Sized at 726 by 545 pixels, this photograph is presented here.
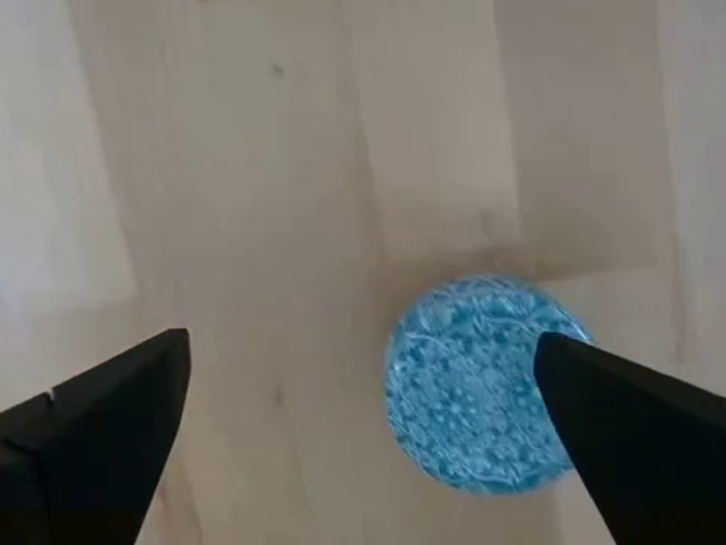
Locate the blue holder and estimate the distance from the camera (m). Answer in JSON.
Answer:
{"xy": [484, 383], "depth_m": 0.139}

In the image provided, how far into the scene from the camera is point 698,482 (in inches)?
2.77

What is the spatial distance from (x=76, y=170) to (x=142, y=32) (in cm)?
5.6

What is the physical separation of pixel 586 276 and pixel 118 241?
169 mm

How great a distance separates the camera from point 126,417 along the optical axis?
75 mm

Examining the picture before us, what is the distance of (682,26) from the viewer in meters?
0.16

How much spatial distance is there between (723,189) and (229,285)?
169mm

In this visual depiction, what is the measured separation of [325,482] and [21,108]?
18.3cm

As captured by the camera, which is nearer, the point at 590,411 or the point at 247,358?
the point at 590,411

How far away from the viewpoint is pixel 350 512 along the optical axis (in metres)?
0.20

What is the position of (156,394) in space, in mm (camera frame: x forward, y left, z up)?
(86, 37, -22)

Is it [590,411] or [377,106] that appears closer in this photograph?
[590,411]

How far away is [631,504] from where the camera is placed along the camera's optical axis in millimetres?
83

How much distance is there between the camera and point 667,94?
0.16 meters

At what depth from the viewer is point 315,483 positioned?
0.634 feet

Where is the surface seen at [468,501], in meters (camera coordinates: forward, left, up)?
(0.192, -0.040, -0.088)

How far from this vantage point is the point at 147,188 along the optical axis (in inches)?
6.87
